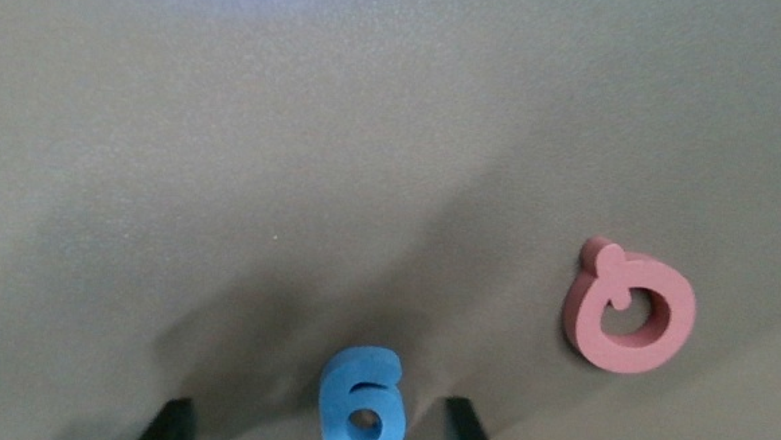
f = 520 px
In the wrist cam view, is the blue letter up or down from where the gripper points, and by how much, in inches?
In the end effector frame, the vertical misalignment between the approach axis and the blue letter is 0.5 in up.

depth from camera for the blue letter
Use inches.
The blue letter lies at roughly 5.6 in from the camera.

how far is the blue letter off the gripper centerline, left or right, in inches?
Measured sideways from the fingers, the position of the blue letter is 0.5 in to the right.

